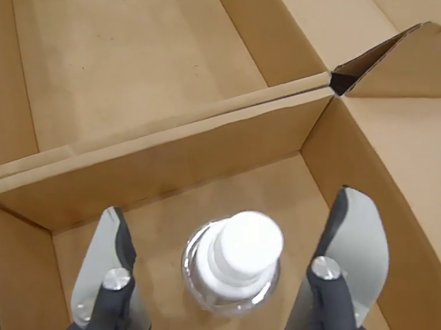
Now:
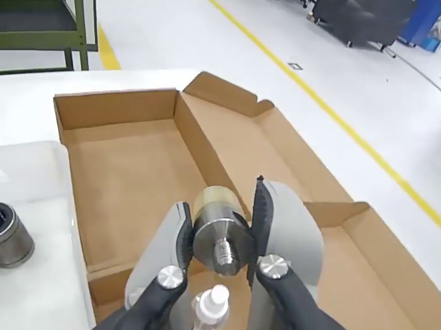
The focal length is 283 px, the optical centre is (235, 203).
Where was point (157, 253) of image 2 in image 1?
moved
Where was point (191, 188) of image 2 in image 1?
[209, 33]
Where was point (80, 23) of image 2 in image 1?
out of view
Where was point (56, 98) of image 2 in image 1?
out of view
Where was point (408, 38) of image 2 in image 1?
out of view
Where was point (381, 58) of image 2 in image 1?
out of view
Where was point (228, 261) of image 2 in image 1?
moved
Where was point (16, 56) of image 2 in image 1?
out of view
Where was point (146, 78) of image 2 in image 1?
out of view
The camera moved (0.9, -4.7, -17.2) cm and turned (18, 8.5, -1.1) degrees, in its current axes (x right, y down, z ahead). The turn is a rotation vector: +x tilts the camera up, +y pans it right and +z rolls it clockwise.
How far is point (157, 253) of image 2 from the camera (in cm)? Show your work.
Match in image 1: it moved, so can't triangulate
Depth by eye ≈ 10.0 cm
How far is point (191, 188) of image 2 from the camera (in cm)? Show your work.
Match in image 1: (209, 33)
Lens distortion: small
Without the rotation = (209, 33) rotated by (-18, -8.5, 1.1) degrees = (174, 135)
Shift in y = 135 - 188 = -53 px
Pixels from centre = 135 - 203 = -68 px
Depth = (focal length * move down - pixels from centre * move ahead) / shift = (283 * (-4.7) - (-68) * (-17.2)) / (-53) = (-1330.1 - 1169.6) / (-53) = -2499.7 / (-53) = 47.2 cm
